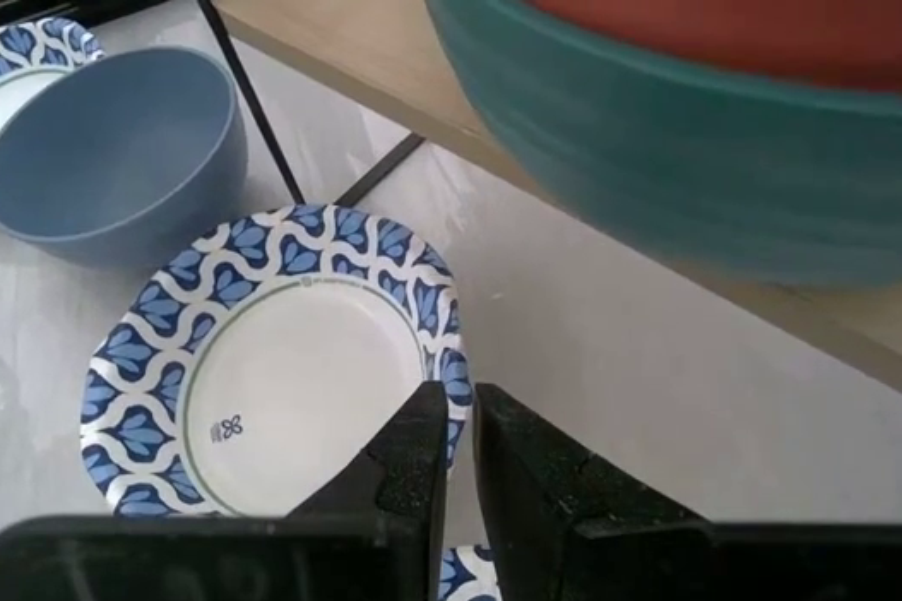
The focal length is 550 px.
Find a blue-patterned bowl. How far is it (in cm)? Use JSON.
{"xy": [305, 298], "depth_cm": 31.0}
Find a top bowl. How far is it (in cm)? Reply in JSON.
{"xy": [750, 40], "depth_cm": 6.4}
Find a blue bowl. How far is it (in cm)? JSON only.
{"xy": [115, 172], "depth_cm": 37.6}
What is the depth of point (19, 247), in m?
0.389
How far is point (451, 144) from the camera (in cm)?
16.8
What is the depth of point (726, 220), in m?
0.082
